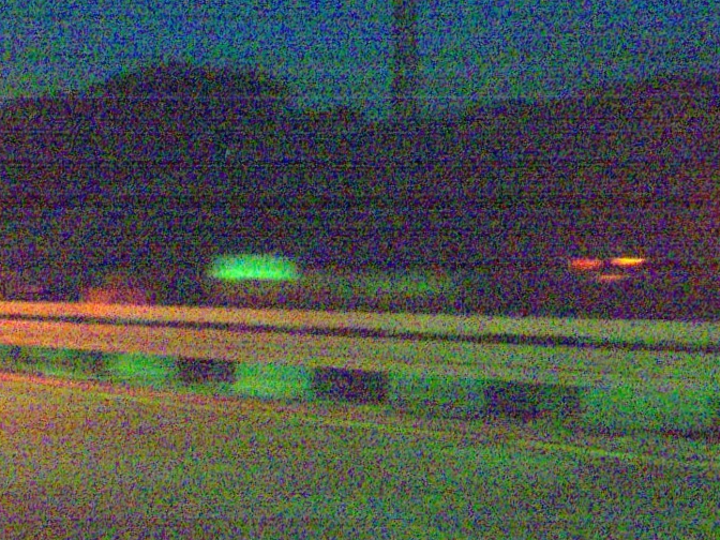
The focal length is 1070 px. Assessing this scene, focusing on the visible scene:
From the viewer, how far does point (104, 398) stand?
11.0 m

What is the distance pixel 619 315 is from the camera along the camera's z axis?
8.80 m

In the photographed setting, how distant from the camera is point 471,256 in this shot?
259ft

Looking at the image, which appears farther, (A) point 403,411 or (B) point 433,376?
(B) point 433,376

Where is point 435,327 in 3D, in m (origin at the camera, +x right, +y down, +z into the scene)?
(0.73, 0.55, 10.68)

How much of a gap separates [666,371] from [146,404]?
494cm

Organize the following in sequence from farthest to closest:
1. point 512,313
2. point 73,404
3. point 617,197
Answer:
point 617,197
point 73,404
point 512,313

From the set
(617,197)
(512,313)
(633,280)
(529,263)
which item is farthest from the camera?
(617,197)

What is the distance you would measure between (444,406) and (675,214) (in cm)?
6926

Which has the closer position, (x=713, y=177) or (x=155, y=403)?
(x=155, y=403)

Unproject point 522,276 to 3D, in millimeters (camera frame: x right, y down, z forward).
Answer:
(10933, 427, 73859)

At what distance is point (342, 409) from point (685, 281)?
6011cm

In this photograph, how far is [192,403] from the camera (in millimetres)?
10461

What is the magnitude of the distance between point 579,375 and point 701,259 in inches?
2435

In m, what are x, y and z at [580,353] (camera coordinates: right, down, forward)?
(1.75, 0.64, 8.76)

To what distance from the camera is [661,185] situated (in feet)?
260

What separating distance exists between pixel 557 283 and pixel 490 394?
61.4 meters

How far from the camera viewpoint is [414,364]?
9.65 metres

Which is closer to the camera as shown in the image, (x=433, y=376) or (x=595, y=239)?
(x=433, y=376)

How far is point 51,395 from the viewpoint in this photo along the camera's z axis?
438 inches

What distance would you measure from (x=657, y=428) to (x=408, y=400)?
246 cm

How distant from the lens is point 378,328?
458 inches

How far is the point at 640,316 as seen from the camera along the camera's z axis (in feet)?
28.6
